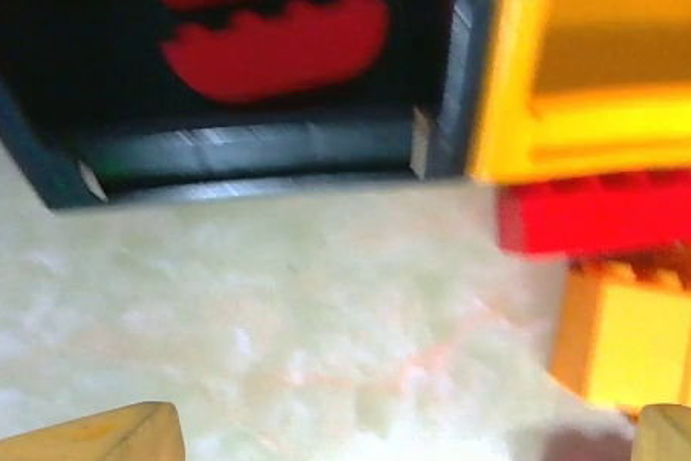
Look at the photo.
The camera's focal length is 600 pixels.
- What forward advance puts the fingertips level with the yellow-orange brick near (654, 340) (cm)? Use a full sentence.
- Moving straight along its axis, the tool tip reaches the level of the yellow-orange brick near (654, 340) after 7.5cm.
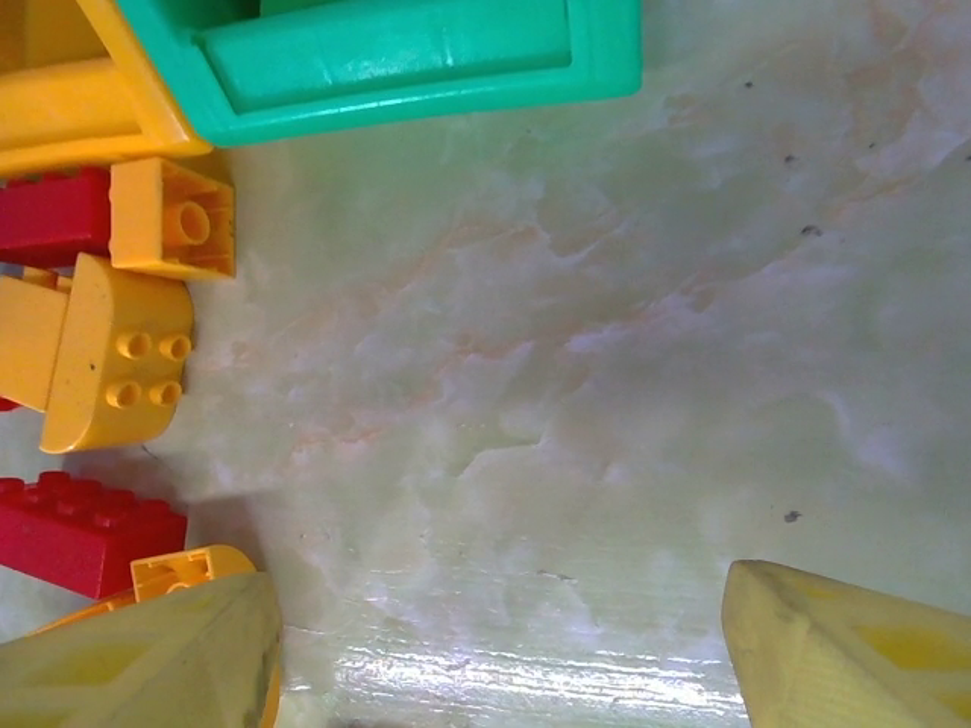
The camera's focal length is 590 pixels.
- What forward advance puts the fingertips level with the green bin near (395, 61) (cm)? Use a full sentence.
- Moving straight along its axis, the tool tip reaches the level of the green bin near (395, 61) after 8.9cm.
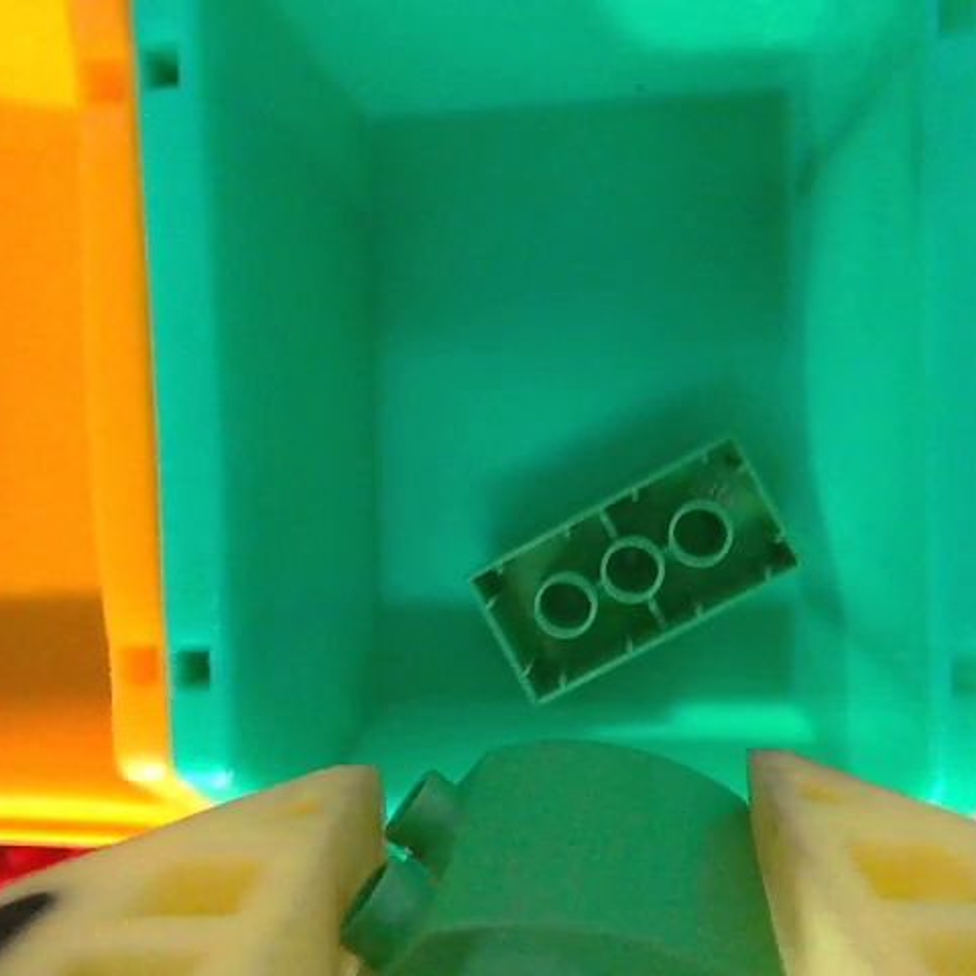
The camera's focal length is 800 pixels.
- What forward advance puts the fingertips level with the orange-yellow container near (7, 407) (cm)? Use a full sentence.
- Moving straight along its axis, the tool tip reaches the level of the orange-yellow container near (7, 407) after 12.4cm.
